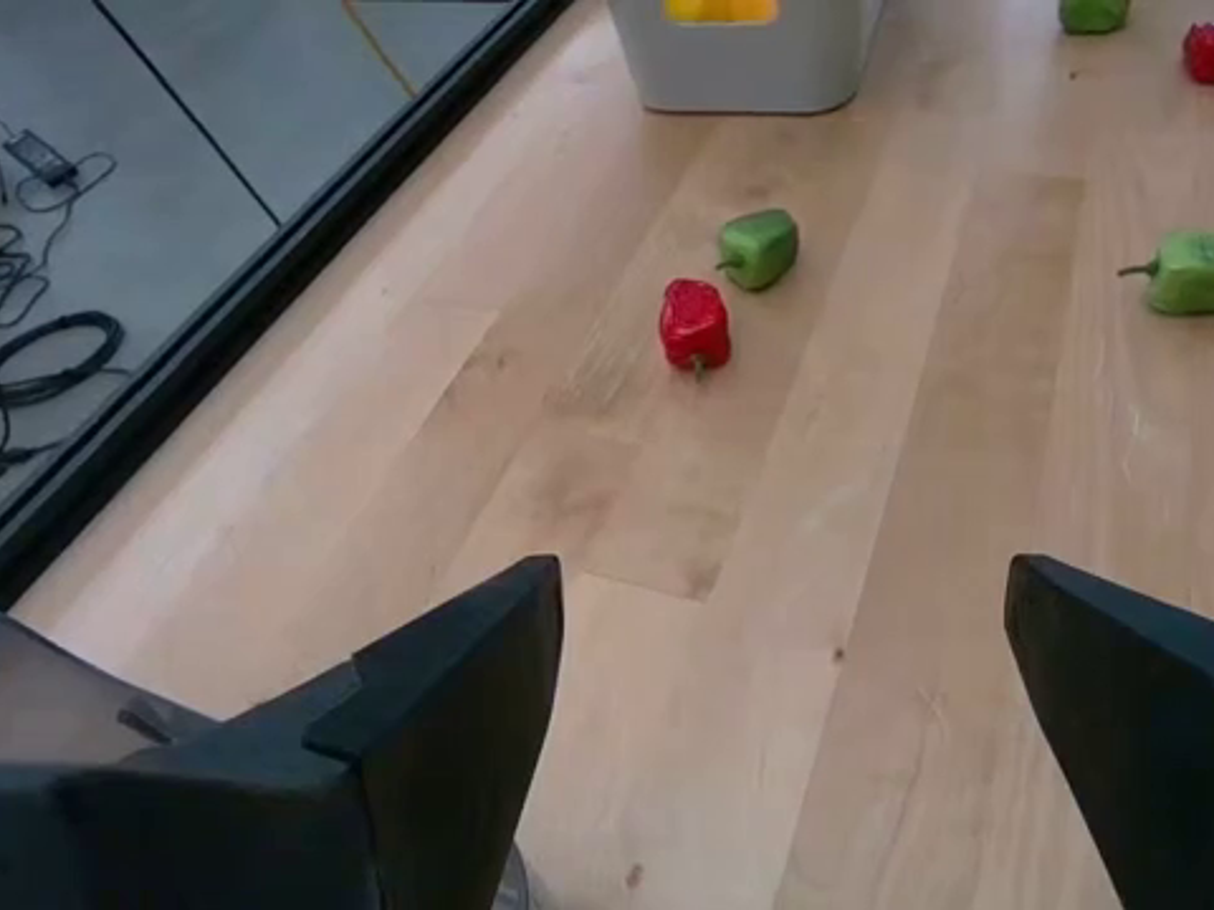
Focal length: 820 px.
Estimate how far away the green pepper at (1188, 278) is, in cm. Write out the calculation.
Real span ≈ 3.0 cm
Opposite edges: (1188, 233), (1188, 314)
Span in pixels = 314 - 233 = 81 px
Depth = focal length · real span / span in pixels = 820 · 3.0 / 81 = 30.4 cm
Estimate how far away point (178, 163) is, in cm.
237.8
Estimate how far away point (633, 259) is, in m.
0.383
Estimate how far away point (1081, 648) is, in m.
0.089
